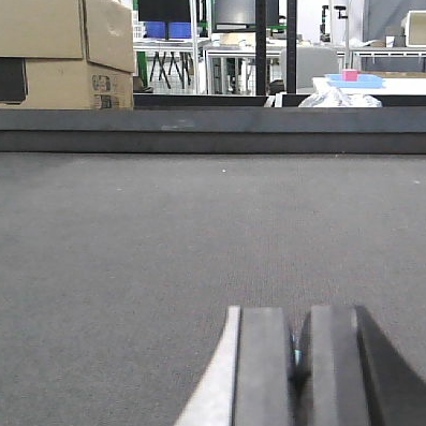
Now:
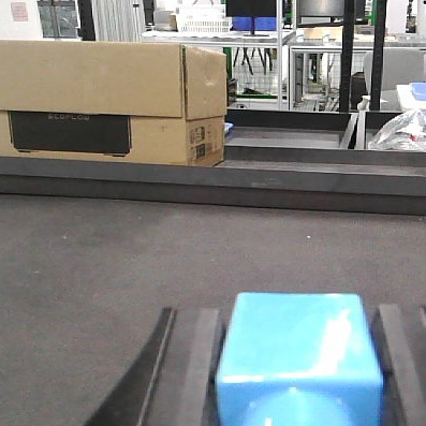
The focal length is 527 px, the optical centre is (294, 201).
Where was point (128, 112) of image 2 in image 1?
[22, 53]
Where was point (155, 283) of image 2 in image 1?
[52, 208]
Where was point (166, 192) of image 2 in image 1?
[69, 142]
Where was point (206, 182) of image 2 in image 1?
[113, 129]
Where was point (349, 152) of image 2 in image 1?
[264, 108]
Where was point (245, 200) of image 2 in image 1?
[156, 146]
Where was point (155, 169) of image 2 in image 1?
[54, 115]
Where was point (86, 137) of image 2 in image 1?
out of view
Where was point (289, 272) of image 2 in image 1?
[202, 194]
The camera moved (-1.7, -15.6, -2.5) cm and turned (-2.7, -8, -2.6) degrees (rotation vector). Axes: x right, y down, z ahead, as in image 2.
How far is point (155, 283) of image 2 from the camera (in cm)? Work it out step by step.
Same point in image 1: (52, 208)
Lens distortion: small
Without the rotation = (52, 208) rotated by (2.7, 8, 2.6) degrees = (137, 175)
Shift in y = 175 - 283 = -108 px
Pixels from centre = 175 - 201 = -26 px
Depth = (focal length · move down - pixels from centre · move ahead) / shift = (527 · (-15.6) - (-26) · (-2.5)) / (-108) = (-8221.2 - 65) / (-108) = -8286.2 / (-108) = 76.7 cm
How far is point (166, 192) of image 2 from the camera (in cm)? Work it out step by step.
Same point in image 1: (69, 142)
Lens distortion: small
Without the rotation = (69, 142) rotated by (2.7, 8, 2.6) degrees = (154, 112)
Shift in y = 112 - 192 = -80 px
Pixels from centre = 112 - 201 = -89 px
Depth = (focal length · move down - pixels from centre · move ahead) / shift = (527 · (-15.6) - (-89) · (-2.5)) / (-80) = (-8221.2 - 222.5) / (-80) = -8443.7 / (-80) = 105.5 cm
